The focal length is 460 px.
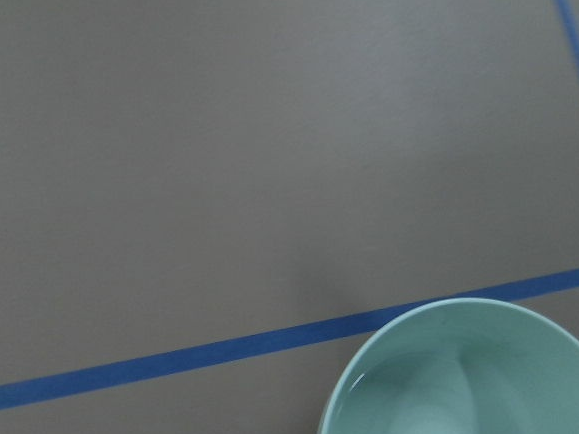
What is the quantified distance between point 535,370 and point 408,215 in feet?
0.34

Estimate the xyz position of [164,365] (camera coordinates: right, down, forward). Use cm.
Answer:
(-6.1, 7.2, 22.4)

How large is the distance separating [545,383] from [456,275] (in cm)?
7.7

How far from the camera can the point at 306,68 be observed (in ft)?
0.93

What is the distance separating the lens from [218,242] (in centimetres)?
24.4

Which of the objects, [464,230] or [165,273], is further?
[464,230]

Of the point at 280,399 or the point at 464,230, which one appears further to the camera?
the point at 464,230

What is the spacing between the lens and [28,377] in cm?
21.1

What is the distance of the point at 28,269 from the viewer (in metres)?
0.22

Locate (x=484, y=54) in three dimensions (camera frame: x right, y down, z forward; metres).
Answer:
(0.130, -0.108, 0.312)

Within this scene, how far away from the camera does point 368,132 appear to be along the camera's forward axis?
0.28 m

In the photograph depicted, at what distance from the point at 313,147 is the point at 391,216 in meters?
0.06

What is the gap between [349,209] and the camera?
264 millimetres

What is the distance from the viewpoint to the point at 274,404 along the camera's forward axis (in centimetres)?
23.1

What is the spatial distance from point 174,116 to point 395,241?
0.14 metres

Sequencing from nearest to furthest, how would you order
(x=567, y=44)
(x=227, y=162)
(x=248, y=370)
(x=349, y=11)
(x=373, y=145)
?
(x=248, y=370) → (x=227, y=162) → (x=373, y=145) → (x=349, y=11) → (x=567, y=44)

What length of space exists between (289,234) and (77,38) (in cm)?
16.0

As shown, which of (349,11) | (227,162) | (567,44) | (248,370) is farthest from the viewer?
(567,44)

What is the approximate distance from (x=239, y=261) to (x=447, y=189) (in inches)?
5.23

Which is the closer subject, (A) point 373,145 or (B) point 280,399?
(B) point 280,399

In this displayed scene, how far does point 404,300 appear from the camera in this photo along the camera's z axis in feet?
0.85

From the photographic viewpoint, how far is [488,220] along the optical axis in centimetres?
28.1

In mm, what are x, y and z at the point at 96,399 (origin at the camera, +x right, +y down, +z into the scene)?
(-90, 85, 215)
